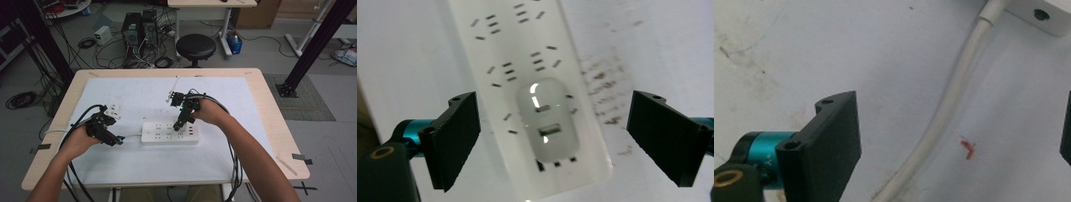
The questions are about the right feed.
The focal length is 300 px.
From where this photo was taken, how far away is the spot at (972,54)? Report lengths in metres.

In camera coordinates, the spot at (972,54) has a depth of 0.165 m.

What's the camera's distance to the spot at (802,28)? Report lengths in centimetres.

From the lens, the spot at (802,28) is about 20.4 cm away.

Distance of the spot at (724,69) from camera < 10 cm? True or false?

False.

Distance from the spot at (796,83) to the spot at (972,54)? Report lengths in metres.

Straight-line distance, the spot at (972,54) to the spot at (796,83): 0.113 m.

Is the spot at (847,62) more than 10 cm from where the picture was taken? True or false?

True.

